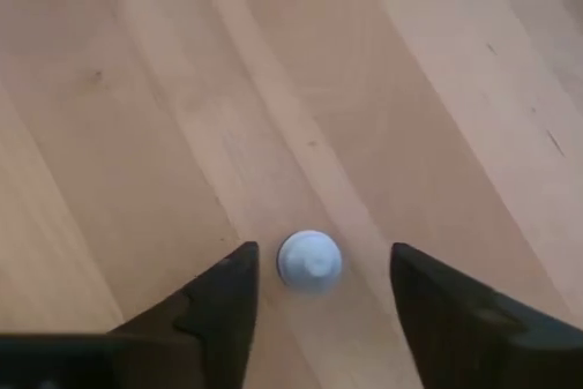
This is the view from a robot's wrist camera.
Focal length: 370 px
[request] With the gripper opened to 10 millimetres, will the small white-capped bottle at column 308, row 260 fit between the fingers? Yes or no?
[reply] no
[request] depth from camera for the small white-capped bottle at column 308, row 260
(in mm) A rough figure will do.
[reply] ~124 millimetres
